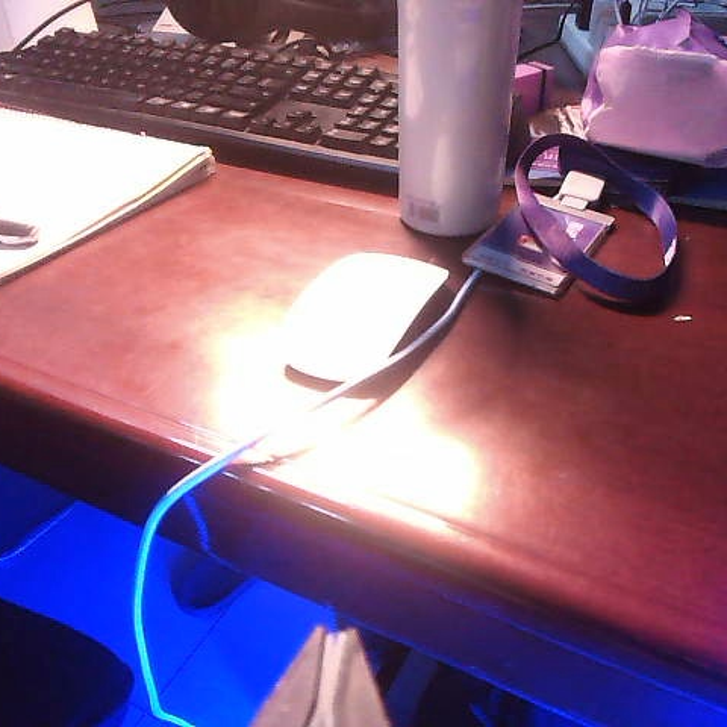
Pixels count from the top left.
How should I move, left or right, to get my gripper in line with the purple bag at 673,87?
right

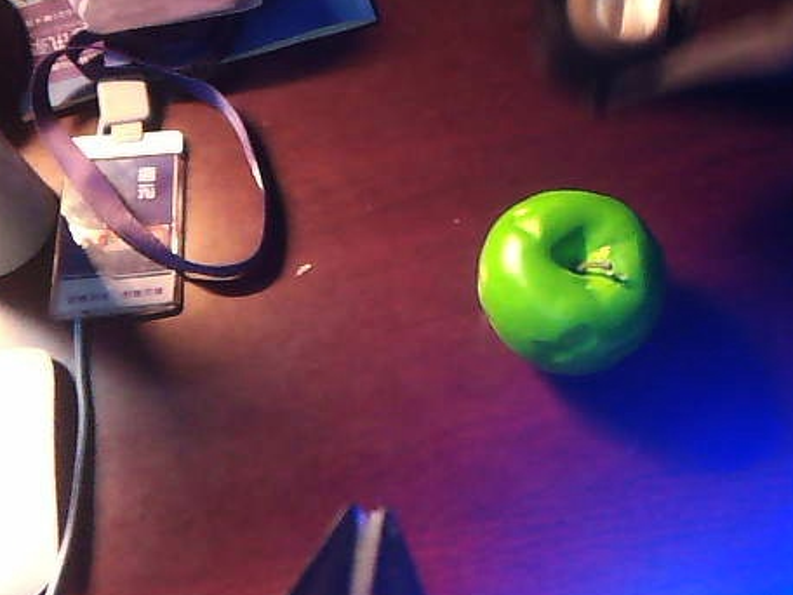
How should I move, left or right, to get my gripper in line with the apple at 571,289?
right

